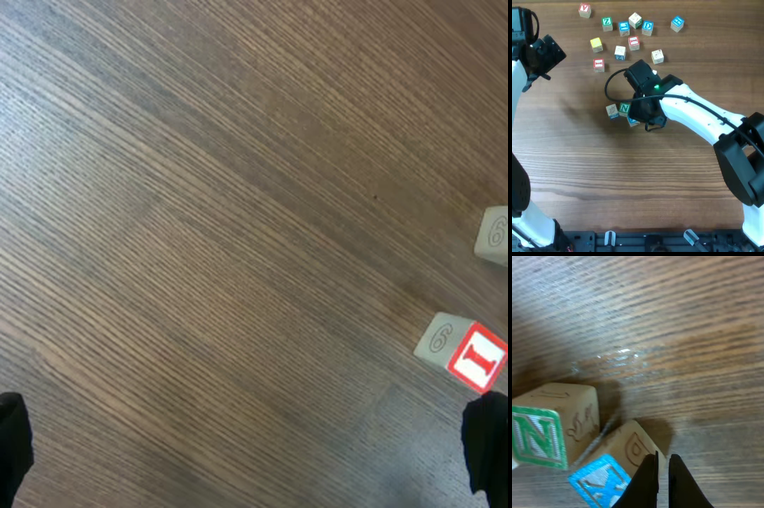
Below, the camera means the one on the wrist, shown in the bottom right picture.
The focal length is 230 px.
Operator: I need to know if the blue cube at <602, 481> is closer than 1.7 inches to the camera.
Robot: No.
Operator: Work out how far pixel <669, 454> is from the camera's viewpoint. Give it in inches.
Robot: 5 inches.
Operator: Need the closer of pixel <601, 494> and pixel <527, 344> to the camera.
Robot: Pixel <601, 494>.
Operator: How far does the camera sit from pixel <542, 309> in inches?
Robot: 5 inches.
